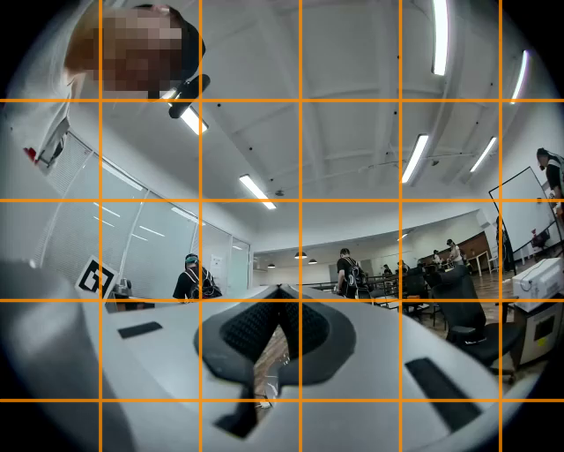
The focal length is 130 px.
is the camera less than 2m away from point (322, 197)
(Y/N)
N
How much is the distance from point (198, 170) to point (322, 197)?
3.64m
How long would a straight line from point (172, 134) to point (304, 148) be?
2.82m
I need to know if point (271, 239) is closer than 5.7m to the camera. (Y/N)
Y
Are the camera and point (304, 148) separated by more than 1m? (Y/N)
Y
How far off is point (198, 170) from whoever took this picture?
2.89m
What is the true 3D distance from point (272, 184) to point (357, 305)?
3.95m
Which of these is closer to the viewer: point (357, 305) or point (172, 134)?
point (357, 305)
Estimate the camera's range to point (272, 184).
3.83m
